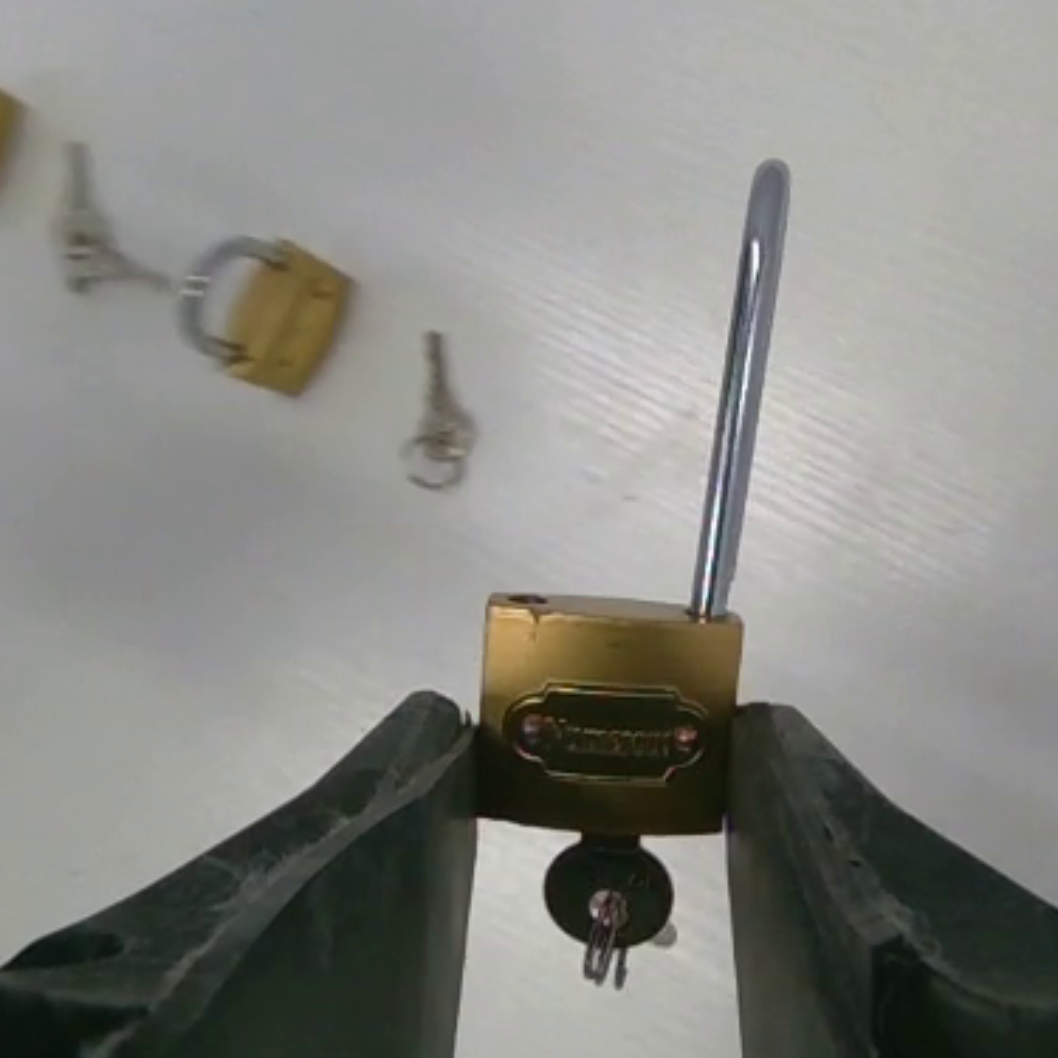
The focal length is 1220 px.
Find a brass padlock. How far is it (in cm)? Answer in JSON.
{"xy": [269, 345], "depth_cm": 30.6}
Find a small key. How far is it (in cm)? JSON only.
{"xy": [97, 260], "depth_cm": 34.8}
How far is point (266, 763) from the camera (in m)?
0.332
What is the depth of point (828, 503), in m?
0.300
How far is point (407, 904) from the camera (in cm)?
9.5
